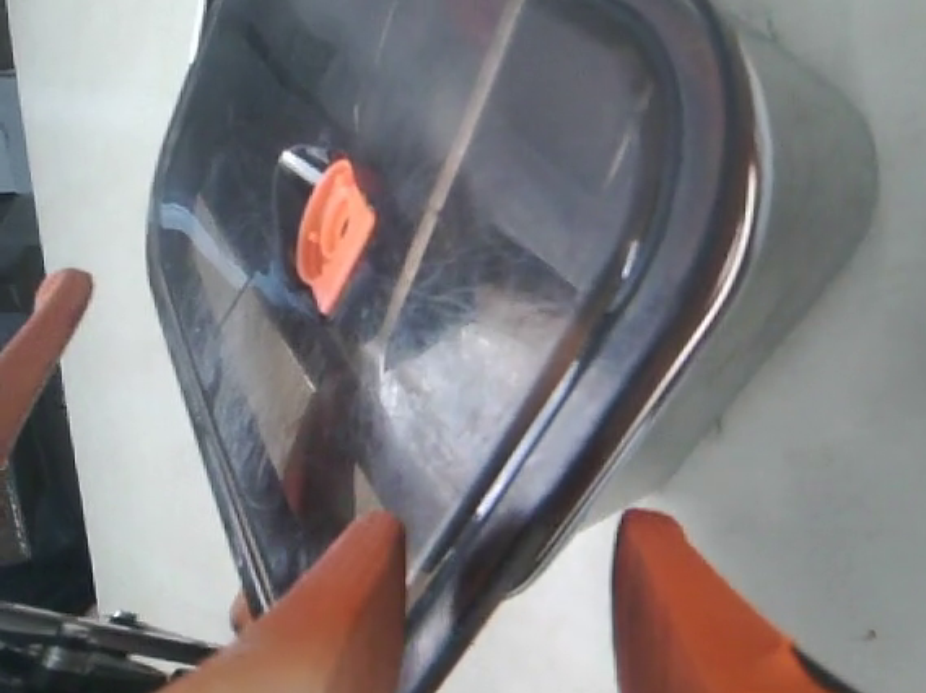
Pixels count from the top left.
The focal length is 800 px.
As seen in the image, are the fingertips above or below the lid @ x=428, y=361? The fingertips appear below the lid @ x=428, y=361 in the image.
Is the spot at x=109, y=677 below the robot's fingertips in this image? Yes.
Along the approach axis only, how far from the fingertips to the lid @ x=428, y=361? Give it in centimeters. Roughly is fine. That'd be 4 cm.
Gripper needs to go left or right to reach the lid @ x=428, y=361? Looks like left.
